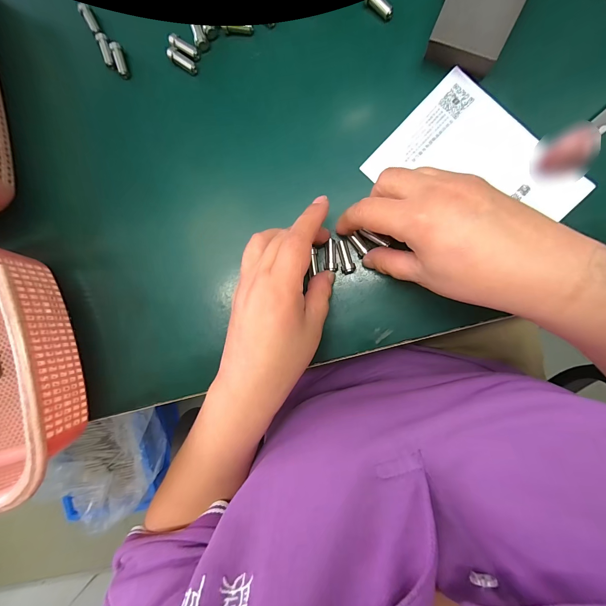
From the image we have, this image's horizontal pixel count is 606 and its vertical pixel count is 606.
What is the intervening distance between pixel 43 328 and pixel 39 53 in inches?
11.81

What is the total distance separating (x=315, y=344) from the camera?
210 mm

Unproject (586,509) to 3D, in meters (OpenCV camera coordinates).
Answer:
(0.142, 0.103, 0.149)

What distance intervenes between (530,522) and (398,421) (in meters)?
0.079

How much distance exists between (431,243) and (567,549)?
16.4 cm

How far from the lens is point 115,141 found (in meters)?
0.363

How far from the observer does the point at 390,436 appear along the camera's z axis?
19.2 centimetres

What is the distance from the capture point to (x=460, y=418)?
0.196 m

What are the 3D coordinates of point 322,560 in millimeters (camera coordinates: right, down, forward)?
(10, 131, 152)

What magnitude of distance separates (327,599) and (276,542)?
0.037 metres

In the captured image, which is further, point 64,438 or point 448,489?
point 64,438

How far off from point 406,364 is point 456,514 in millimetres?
187

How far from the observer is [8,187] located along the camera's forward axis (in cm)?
27.3

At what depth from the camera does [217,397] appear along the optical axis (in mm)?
206

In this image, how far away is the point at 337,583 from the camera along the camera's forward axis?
146mm

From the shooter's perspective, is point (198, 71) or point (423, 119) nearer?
point (423, 119)

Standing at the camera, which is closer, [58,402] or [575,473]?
[575,473]

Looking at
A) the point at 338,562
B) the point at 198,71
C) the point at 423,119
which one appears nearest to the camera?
the point at 338,562

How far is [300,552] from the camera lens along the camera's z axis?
0.157 metres

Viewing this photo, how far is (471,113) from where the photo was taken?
231 millimetres

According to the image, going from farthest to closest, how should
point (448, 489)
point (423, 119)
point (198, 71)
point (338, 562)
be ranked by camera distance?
point (198, 71) → point (423, 119) → point (448, 489) → point (338, 562)

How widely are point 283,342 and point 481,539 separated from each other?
15.0 centimetres

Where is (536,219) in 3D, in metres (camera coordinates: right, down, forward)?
(0.127, -0.045, 0.161)
